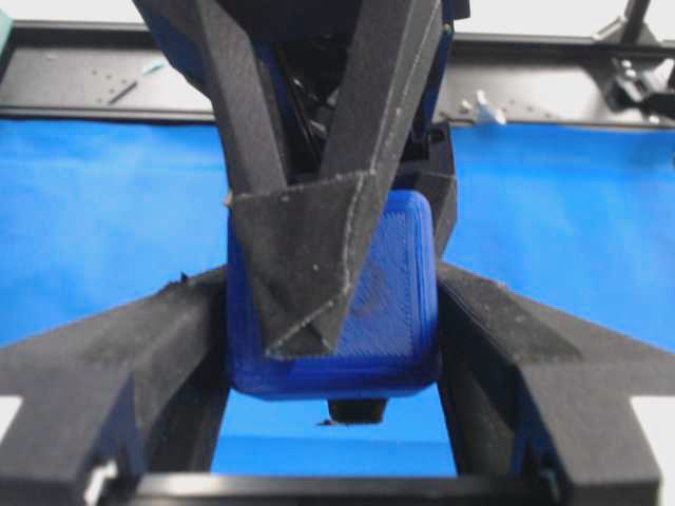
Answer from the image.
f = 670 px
Prompt: Tell me if the surface at (38, 127) is beyond 1000 mm from the camera.
Response: No.

Prompt: What distance is there between the surface at (18, 60) and the surface at (449, 355)? Roughly is fine.
Response: 751 mm.

Prompt: Depth reading at the surface at (467, 65)? Roughly is fine.
Response: 749 mm.

Prompt: From the surface at (38, 127), how far is the surface at (643, 65)? Roughly is fine.
Response: 653 mm.

Prompt: How far from the camera would you say the surface at (18, 60) is? Roughly is fine.
Response: 748 mm.

Prompt: What's the camera's distance to the surface at (643, 65)? Roughly is fine.
Response: 758 mm.

Prompt: distance camera the surface at (242, 265)
Roughly is fine.
Response: 124 mm.

Prompt: distance camera the surface at (38, 24)
Roughly is fine.
Response: 775 mm.

